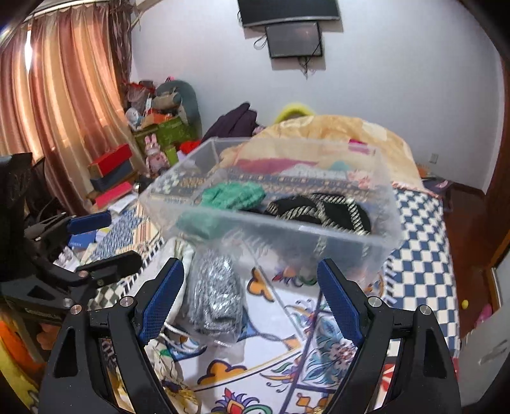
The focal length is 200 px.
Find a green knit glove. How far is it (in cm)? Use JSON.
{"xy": [236, 196], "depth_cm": 24.9}
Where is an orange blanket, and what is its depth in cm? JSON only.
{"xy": [335, 131], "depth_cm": 68.9}
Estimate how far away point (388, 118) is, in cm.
112.3
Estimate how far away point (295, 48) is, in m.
1.013
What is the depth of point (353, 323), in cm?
6.2
